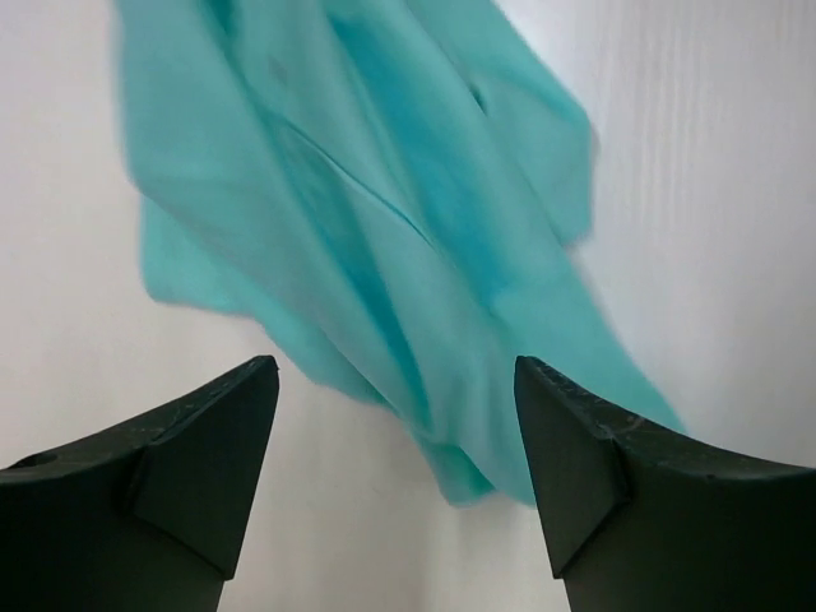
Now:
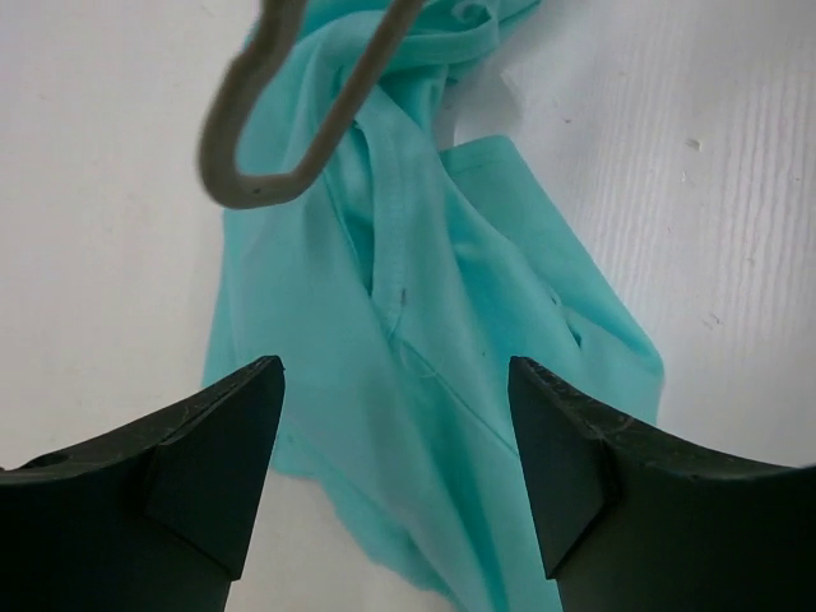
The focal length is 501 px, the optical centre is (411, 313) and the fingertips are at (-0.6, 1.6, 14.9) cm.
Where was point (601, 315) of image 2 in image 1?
[512, 74]
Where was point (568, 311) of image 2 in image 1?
[468, 70]
